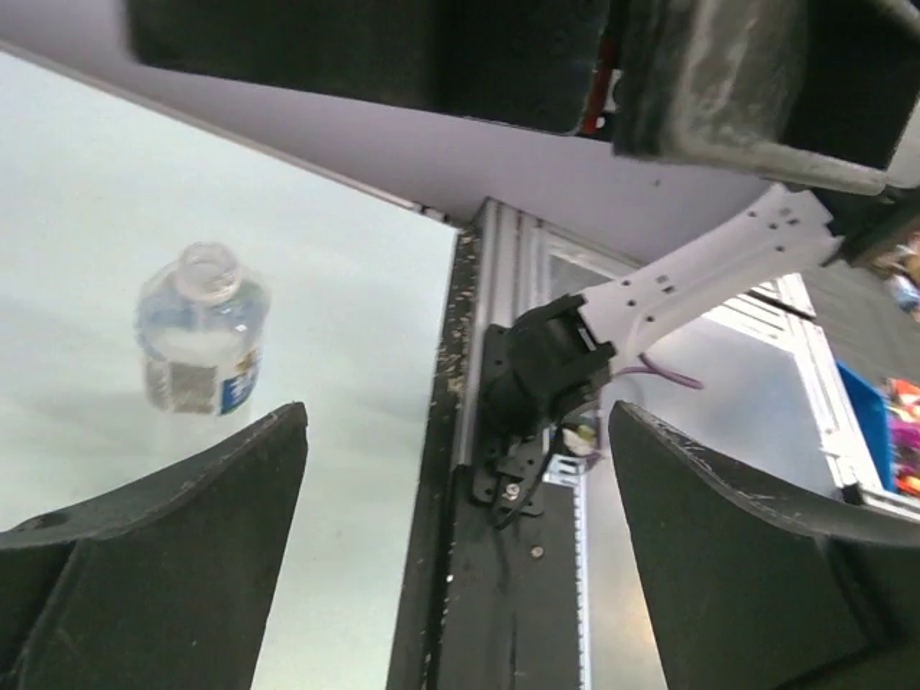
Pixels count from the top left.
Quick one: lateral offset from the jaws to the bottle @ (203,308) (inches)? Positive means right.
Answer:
-5.3
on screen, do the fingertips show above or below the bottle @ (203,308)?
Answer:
below
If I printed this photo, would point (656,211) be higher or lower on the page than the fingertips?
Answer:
higher
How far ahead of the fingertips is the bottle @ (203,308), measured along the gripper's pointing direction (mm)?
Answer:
124
